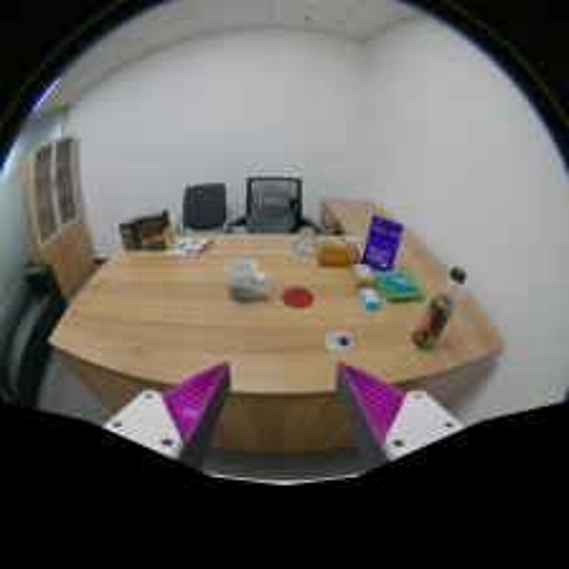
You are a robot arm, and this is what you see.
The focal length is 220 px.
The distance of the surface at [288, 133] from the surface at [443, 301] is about 184.2 cm.
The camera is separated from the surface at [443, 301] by 41.1 cm.
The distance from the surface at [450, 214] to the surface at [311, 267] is 80.5 cm.
